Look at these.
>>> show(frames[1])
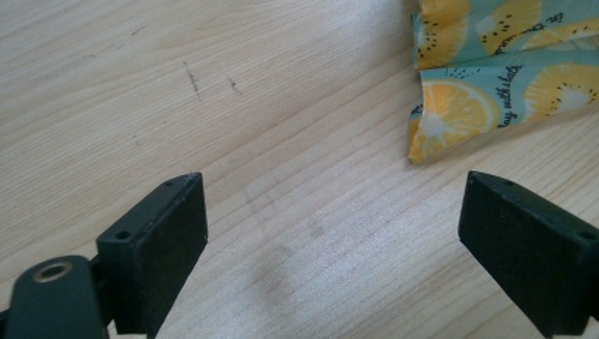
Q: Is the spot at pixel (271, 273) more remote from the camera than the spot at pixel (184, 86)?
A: No
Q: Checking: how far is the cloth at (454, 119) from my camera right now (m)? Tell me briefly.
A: Approximately 0.129 m.
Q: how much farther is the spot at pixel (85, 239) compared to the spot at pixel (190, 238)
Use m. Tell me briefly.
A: Close to 0.066 m.
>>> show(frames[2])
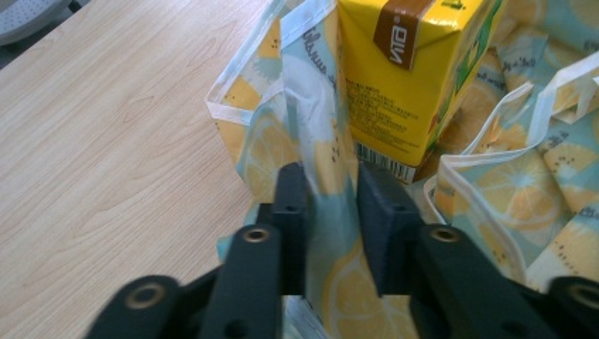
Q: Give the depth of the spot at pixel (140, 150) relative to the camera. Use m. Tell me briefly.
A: Maybe 0.229 m.
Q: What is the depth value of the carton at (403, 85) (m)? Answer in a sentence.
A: I'd say 0.111 m.
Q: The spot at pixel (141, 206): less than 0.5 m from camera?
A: Yes
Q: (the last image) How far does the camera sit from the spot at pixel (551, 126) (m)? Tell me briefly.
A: Looks like 0.163 m.
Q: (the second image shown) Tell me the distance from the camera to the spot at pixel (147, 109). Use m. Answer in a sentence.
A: Its depth is about 0.246 m.
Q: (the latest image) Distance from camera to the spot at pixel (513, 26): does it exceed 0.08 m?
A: Yes
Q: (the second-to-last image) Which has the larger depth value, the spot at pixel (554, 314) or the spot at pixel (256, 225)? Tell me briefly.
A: The spot at pixel (256, 225).
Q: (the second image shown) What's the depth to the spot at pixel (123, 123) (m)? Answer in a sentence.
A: I'd say 0.245 m.
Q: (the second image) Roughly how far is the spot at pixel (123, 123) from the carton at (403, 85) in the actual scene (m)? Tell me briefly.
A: Roughly 0.223 m in a straight line.
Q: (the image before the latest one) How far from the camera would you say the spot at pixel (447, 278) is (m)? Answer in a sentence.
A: That's 0.118 m.
